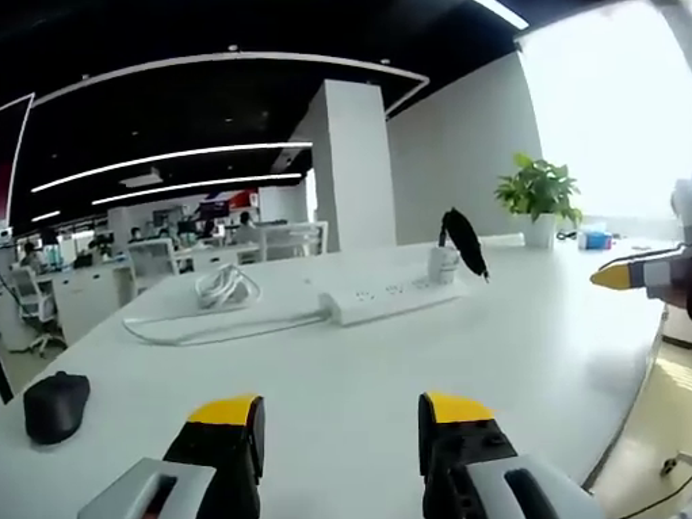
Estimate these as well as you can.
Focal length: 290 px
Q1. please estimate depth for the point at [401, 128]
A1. about 3.68 metres

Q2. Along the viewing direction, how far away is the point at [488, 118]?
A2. about 2.42 metres

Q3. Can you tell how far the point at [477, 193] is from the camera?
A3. about 2.75 metres

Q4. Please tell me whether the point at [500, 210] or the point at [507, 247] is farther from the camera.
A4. the point at [500, 210]

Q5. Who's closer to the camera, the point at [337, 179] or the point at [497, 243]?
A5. the point at [497, 243]

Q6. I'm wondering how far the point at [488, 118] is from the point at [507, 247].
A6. about 2.21 metres

